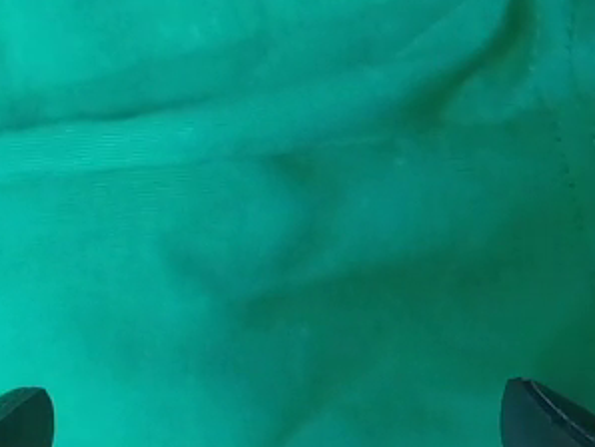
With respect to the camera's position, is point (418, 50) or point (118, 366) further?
point (118, 366)

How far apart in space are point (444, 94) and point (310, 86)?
0.029 meters

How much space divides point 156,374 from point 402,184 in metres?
0.084

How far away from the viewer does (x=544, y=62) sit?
152 mm

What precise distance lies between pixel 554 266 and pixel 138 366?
0.357 ft

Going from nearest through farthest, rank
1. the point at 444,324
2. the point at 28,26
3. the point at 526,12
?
the point at 526,12
the point at 444,324
the point at 28,26

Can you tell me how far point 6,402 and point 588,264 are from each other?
11.2cm

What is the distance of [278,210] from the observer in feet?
0.594

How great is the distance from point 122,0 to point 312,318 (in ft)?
0.276

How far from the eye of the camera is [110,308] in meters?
0.205

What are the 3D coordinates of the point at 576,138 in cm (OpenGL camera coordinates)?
(5.4, 1.6, -15.3)

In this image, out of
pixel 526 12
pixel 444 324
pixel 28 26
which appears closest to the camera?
pixel 526 12

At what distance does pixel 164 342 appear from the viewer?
0.202 metres

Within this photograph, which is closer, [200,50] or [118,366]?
[200,50]

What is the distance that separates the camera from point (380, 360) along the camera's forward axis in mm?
180

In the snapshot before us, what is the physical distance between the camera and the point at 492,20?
154 millimetres

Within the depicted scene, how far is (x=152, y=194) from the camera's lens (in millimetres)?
193

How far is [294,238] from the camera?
18.1 cm

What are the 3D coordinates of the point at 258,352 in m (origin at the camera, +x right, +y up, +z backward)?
(-0.009, -0.032, -0.192)

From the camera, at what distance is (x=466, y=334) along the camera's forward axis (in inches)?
6.71

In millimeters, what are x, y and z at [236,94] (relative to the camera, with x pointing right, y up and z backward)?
(-13, 28, -178)

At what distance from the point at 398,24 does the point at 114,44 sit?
0.067m

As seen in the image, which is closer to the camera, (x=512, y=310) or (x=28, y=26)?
(x=512, y=310)
